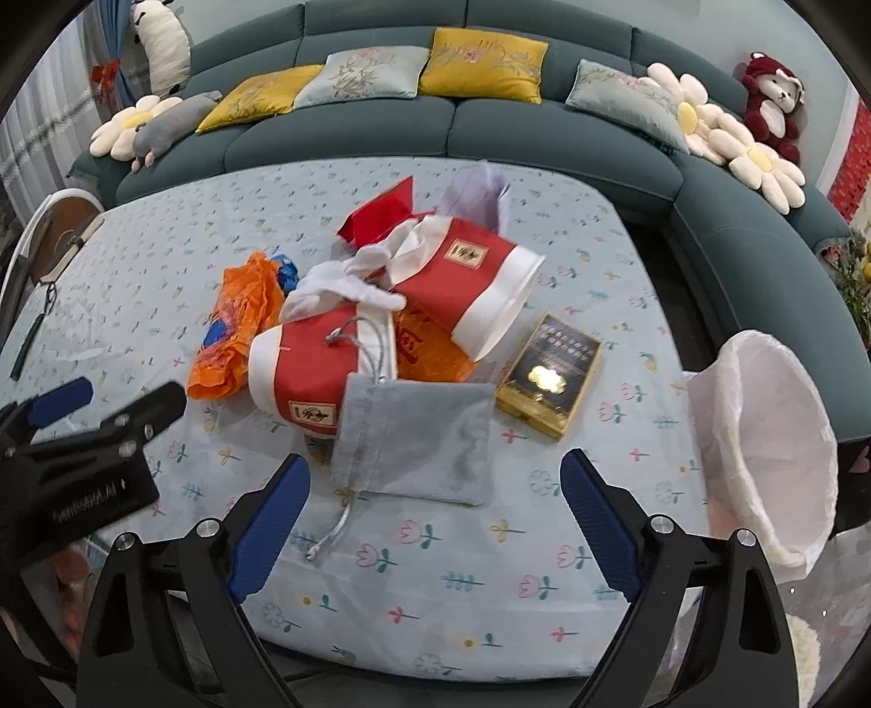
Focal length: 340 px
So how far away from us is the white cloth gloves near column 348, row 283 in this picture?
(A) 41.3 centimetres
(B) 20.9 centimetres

B

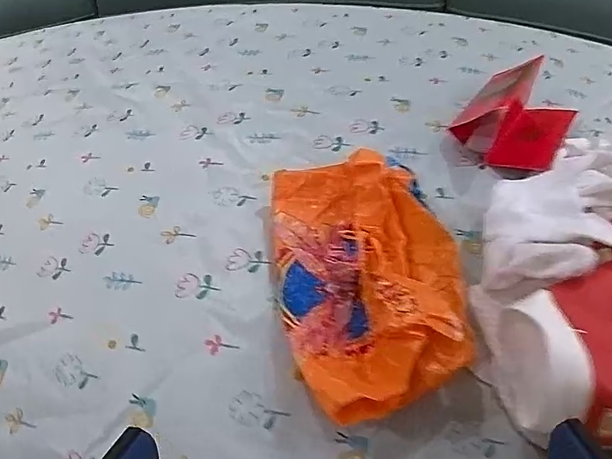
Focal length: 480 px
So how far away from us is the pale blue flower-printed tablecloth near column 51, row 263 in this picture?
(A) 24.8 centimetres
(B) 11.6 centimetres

A

